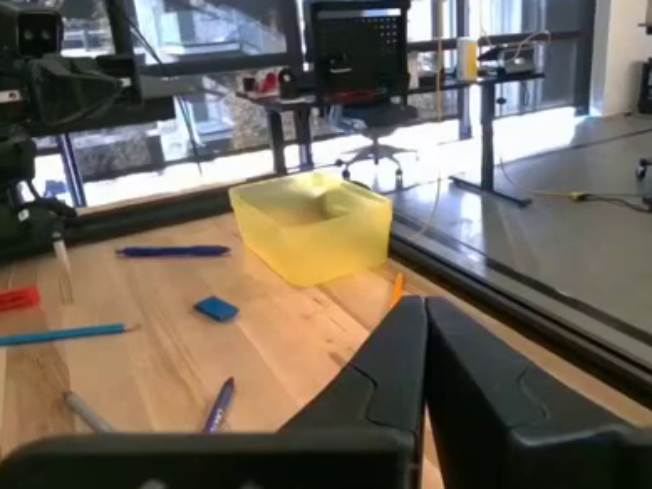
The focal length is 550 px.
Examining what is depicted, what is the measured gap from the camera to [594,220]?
9.699 ft

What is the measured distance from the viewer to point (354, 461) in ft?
0.12

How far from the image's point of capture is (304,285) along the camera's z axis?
0.55 meters

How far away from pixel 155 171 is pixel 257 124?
0.72 metres

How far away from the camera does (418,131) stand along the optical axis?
4.19 m

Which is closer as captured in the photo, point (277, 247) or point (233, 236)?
point (277, 247)

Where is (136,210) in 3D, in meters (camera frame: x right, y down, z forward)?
(-0.266, -0.050, 0.795)

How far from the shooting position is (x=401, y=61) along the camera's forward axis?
101.18 inches

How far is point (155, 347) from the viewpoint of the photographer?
0.47m

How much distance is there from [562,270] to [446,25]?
7.795 ft

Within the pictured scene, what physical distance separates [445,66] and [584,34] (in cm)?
233.4

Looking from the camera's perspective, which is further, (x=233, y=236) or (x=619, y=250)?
(x=619, y=250)

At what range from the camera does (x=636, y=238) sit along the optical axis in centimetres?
266.7

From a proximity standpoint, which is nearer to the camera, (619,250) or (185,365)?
(185,365)

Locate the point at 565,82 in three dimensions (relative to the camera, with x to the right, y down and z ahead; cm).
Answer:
(217.0, -146.5, 468.1)

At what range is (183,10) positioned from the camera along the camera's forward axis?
3.31m

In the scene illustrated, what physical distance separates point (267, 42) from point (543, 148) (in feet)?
7.85

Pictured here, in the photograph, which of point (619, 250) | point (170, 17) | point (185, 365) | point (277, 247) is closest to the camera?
point (185, 365)

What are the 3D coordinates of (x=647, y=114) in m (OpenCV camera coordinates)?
(3.090, -1.247, 4.892)

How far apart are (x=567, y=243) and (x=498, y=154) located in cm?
155.1

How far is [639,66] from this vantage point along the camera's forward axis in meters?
4.52

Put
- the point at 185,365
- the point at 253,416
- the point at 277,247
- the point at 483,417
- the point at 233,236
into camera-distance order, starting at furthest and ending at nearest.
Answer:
1. the point at 233,236
2. the point at 277,247
3. the point at 185,365
4. the point at 253,416
5. the point at 483,417

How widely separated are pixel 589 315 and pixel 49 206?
1.95 meters
